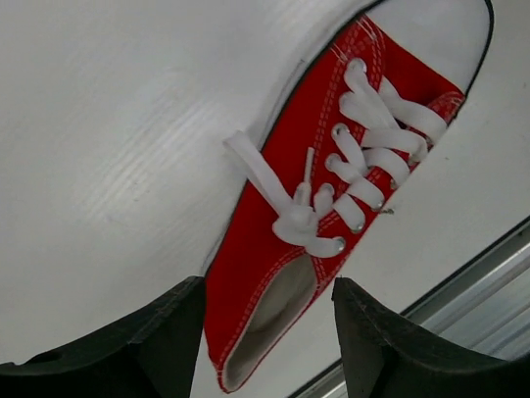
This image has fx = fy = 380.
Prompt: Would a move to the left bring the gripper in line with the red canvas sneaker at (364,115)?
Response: no

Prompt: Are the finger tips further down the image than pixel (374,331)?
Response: no

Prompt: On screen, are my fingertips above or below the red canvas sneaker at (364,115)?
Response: below

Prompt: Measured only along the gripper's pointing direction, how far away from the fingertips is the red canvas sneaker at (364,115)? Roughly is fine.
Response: about 9 cm

